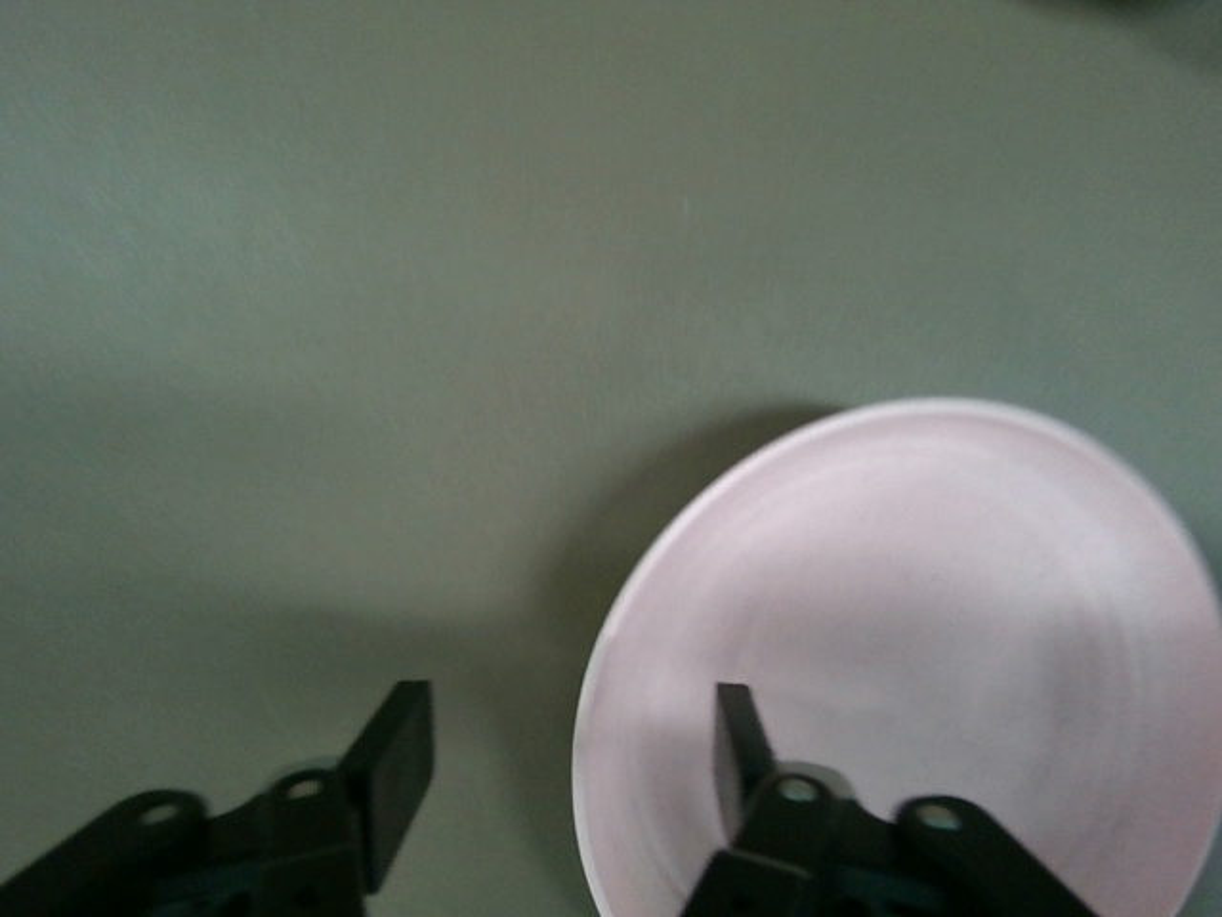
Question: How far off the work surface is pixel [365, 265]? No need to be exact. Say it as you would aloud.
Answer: zero centimetres

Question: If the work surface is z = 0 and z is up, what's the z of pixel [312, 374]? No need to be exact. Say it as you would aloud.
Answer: zero centimetres

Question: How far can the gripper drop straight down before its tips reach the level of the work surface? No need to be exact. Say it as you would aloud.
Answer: six centimetres

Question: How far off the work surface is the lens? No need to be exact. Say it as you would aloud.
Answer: twenty-two centimetres

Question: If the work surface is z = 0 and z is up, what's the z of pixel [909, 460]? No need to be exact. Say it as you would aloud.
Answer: two centimetres

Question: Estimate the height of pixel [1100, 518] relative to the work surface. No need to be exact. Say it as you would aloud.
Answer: three centimetres

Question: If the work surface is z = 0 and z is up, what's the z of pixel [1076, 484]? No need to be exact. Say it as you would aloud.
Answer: three centimetres

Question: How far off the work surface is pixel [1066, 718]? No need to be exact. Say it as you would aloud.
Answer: two centimetres

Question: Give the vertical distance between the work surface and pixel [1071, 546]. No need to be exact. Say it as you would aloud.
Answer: two centimetres

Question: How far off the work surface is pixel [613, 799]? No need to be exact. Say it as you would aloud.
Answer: two centimetres

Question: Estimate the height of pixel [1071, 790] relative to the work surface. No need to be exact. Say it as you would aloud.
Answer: two centimetres

